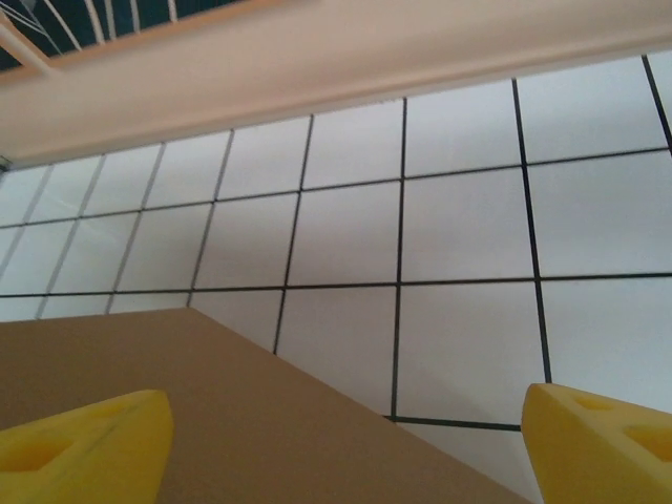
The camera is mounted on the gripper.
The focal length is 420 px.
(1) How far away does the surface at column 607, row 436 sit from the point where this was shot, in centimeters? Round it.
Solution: I'd say 7 centimeters.
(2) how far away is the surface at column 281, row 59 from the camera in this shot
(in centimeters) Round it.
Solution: Looks like 43 centimeters.
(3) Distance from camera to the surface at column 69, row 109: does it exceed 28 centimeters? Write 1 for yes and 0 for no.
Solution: 1
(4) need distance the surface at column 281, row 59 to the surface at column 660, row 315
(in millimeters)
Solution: I get 391 millimeters.
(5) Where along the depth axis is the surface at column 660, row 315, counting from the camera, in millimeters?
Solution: Close to 258 millimeters.
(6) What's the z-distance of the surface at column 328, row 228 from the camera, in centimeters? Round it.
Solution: Maybe 37 centimeters.
